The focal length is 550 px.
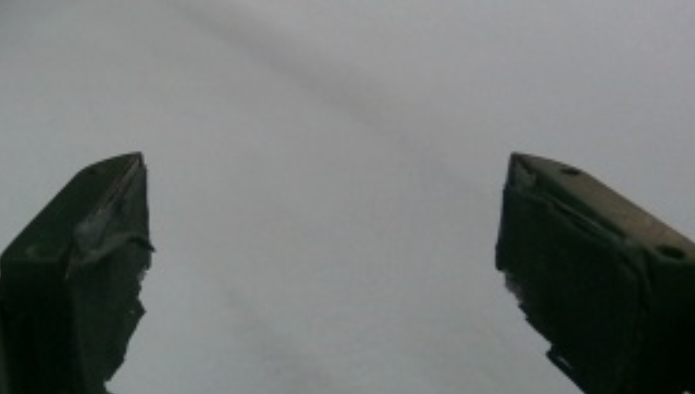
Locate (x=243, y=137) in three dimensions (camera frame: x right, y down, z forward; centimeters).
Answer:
(-4.4, -2.5, 22.9)

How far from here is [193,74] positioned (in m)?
0.246

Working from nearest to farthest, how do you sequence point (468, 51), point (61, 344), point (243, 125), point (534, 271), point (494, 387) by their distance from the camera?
point (61, 344) → point (534, 271) → point (494, 387) → point (243, 125) → point (468, 51)

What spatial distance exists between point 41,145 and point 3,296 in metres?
0.182

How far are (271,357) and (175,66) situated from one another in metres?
0.142

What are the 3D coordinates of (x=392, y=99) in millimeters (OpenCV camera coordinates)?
(19, -43, 243)

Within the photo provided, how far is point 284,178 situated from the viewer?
0.719ft

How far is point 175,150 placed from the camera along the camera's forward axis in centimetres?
22.4

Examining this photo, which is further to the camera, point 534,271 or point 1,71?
point 1,71

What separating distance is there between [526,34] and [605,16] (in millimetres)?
42

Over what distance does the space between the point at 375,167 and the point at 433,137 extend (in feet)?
0.095

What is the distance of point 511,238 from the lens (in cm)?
9.9

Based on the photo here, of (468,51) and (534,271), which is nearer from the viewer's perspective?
(534,271)

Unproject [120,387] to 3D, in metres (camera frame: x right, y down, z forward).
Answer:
(-0.074, 0.062, 0.175)

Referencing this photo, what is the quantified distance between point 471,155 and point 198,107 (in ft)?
0.386

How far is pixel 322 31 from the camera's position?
0.863ft

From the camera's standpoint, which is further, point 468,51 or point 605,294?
point 468,51

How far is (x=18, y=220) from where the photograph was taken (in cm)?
20.3

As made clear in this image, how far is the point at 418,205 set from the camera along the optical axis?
21.6 centimetres

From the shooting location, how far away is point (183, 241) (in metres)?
0.202

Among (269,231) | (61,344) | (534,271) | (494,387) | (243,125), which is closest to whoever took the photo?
(61,344)

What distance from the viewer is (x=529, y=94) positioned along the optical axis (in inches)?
9.76

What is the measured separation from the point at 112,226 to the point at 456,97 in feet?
0.625
